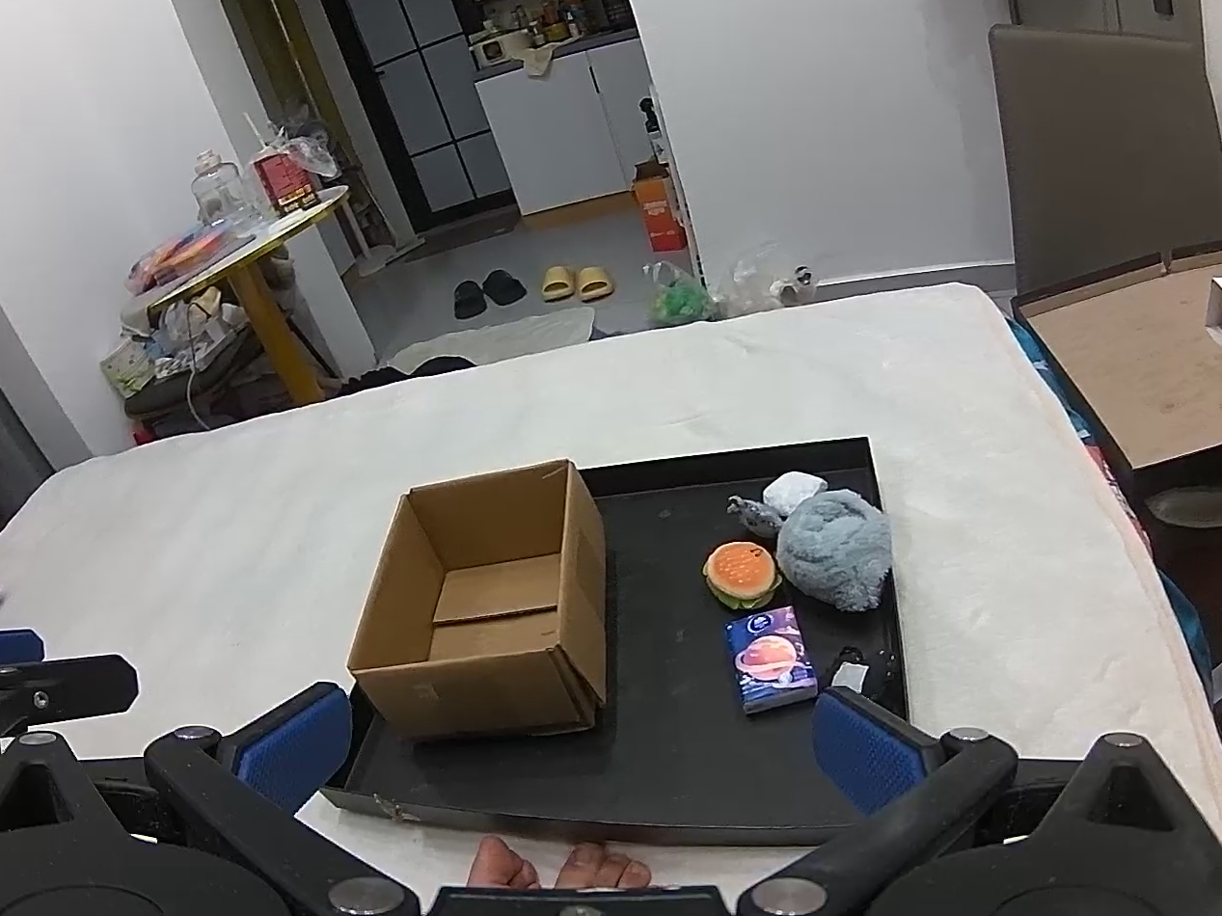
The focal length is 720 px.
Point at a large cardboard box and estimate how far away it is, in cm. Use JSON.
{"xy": [482, 617], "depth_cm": 53.8}
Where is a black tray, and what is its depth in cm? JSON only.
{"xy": [675, 765], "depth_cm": 41.1}
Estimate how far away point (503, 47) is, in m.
2.238
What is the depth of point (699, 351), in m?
0.785
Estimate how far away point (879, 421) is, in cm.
59.0
